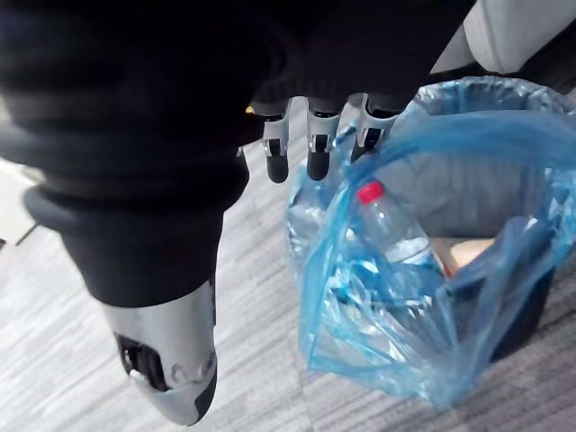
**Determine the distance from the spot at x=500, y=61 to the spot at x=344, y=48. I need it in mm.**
419mm

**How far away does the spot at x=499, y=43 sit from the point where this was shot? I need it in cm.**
33cm

